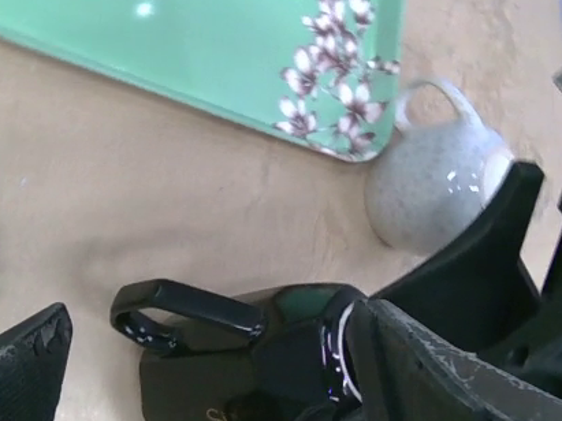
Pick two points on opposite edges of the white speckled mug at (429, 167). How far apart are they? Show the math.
Real size ≈ 10.7 cm
Opposite edges: (380, 237), (472, 108)
Size in the image = √((472 − 380)² + (237 − 108)²) = 158 px
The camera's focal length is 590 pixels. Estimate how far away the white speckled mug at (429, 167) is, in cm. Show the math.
Distance = focal length × real size / size in the image = 590 × 10.7 / 158 = 40.0 cm
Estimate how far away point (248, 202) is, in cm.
36.6
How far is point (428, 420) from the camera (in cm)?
10.5
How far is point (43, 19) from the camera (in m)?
0.293
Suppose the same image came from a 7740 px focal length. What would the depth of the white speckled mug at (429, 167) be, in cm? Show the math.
Distance = focal length × real size / size in the image = 7740 × 10.7 / 158 = 524.2 cm
